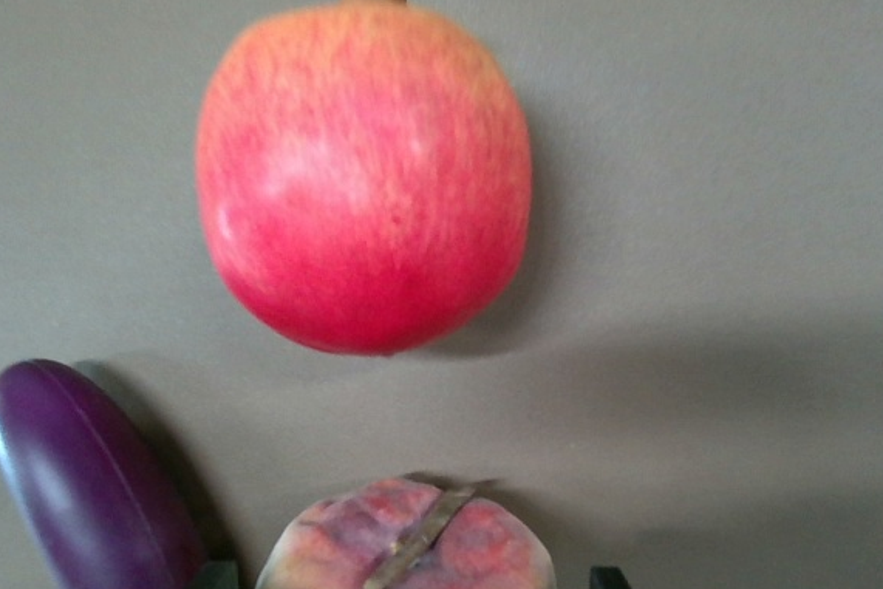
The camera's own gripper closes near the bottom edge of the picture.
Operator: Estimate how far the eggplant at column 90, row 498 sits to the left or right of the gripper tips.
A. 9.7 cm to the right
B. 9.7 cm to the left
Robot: B.
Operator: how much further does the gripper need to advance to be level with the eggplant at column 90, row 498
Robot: 1.3 cm
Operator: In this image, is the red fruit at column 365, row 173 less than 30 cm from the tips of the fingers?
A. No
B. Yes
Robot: B.
